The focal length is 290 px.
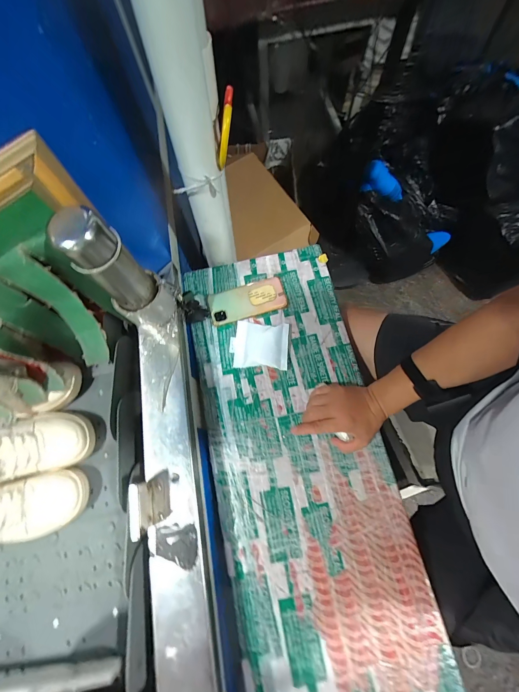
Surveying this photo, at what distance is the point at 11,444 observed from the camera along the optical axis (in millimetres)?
446

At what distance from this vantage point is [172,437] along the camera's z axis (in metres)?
0.483

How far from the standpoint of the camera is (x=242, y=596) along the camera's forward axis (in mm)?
471

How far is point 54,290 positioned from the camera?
0.424 meters

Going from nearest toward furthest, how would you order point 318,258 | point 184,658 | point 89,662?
1. point 184,658
2. point 89,662
3. point 318,258

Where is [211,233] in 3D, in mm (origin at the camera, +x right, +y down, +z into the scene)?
(-97, -228, 587)

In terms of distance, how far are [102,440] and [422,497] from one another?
1.136 meters

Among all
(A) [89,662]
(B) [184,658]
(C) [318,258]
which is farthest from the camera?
(C) [318,258]

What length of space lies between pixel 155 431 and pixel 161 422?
0.054 ft

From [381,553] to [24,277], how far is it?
0.685m

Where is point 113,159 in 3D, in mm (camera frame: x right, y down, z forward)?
(-234, -299, 465)

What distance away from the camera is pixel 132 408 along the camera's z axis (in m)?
0.539

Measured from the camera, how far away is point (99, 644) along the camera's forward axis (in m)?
0.444

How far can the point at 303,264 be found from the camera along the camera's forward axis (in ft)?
2.134

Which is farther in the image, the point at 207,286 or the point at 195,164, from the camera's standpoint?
the point at 207,286

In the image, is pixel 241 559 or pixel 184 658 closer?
pixel 184 658

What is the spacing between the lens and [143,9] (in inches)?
11.61

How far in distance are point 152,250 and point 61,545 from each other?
0.541 meters

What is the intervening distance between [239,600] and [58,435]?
0.399 metres

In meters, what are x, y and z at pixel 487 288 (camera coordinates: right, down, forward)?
(1.101, -0.278, 1.400)

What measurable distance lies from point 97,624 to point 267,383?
0.467 meters

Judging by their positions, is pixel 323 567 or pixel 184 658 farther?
pixel 323 567

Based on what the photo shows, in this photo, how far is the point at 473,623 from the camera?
0.443m
